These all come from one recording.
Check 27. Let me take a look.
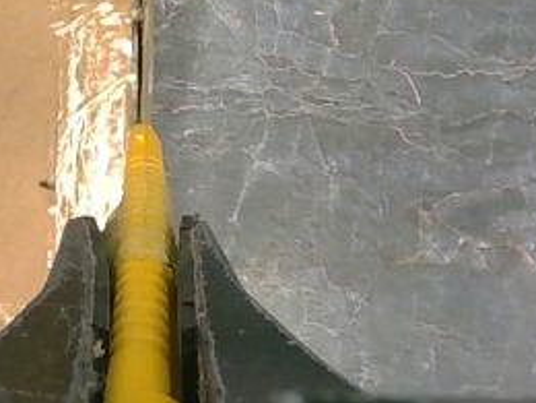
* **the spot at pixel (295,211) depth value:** 10.7 in.
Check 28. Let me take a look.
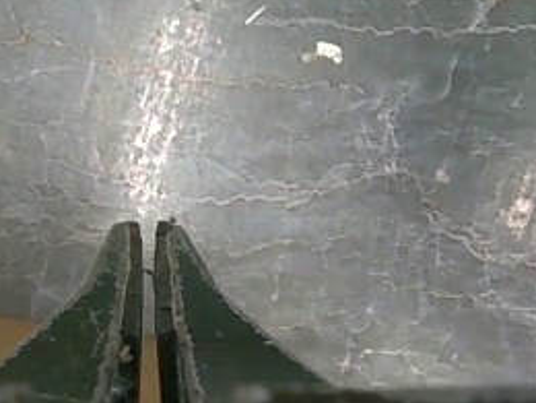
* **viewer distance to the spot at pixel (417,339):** 9.4 in.
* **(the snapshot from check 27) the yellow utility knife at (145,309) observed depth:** 4.3 in.
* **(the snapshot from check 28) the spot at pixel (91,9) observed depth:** 9.4 in.
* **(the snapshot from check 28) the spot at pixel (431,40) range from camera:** 8.7 in.
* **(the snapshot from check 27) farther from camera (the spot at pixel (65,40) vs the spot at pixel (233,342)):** The spot at pixel (65,40).
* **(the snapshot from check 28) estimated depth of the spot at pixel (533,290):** 9.0 in.
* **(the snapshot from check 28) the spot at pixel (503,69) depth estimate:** 8.6 in.
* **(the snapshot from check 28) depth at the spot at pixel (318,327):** 9.6 in.
